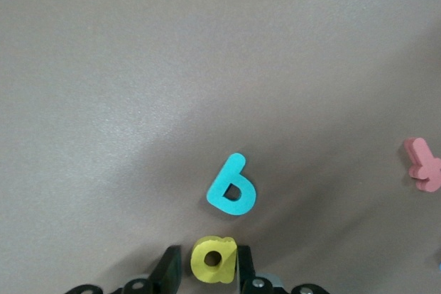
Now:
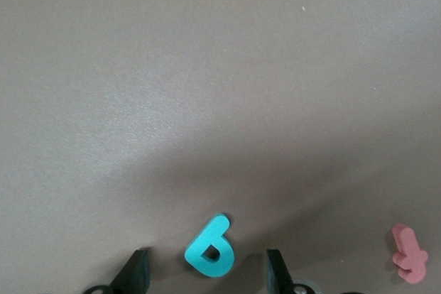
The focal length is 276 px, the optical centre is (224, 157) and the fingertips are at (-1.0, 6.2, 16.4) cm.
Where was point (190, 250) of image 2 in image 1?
[212, 190]
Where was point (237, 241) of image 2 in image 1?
[256, 178]
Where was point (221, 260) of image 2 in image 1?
[244, 197]
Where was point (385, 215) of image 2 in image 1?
[395, 132]
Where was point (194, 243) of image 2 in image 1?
[214, 184]
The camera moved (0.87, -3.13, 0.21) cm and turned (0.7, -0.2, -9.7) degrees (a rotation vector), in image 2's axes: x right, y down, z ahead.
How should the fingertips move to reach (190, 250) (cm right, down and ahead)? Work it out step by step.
Match in image 1: (212, 190)
Lens distortion: small
Without the rotation = (212, 190) rotated by (-0.7, 0.2, 9.7) degrees = (207, 191)
Shift in y = 191 - 250 = -59 px
Pixels from centre = 191 - 157 = 34 px
Depth = (focal length · move down - pixels from centre · move ahead) / shift = (276 · (-3.13) - 34 · 0.21) / (-59) = (-863.88 - 7.14) / (-59) = -871.02 / (-59) = 14.8 cm
Right of the camera = (x - centre x) · depth / focal length = (190 - 224) · 14.8 / 276 = -1.8 cm
Down from the camera = (y - centre y) · depth / focal length = (250 - 157) · 14.8 / 276 = 5.0 cm
Offset = (right, down, depth) - fingertips = (-1.8, 5.0, 14.8) - (-1.0, 6.2, 16.4) = (-0.8, -1.2, -1.6) cm
Between the fingers? maybe
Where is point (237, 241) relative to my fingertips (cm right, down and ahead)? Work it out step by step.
Match in image 1: (256, 178)
Lens distortion: small
Without the rotation = (256, 178) rotated by (-0.7, 0.2, 9.7) degrees = (253, 187)
Shift in y = 187 - 241 = -54 px
Pixels from centre = 187 - 157 = 30 px
Depth = (focal length · move down - pixels from centre · move ahead) / shift = (276 · (-3.13) - 30 · 0.21) / (-54) = (-863.88 - 6.3) / (-54) = -870.18 / (-54) = 16.1 cm
Right of the camera = (x - centre x) · depth / focal length = (237 - 224) · 16.1 / 276 = 0.8 cm
Down from the camera = (y - centre y) · depth / focal length = (241 - 157) · 16.1 / 276 = 4.9 cm
Offset = (right, down, depth) - fingertips = (0.8, 4.9, 16.1) - (-1.0, 6.2, 16.4) = (1.8, -1.3, -0.3) cm
Between the fingers? maybe
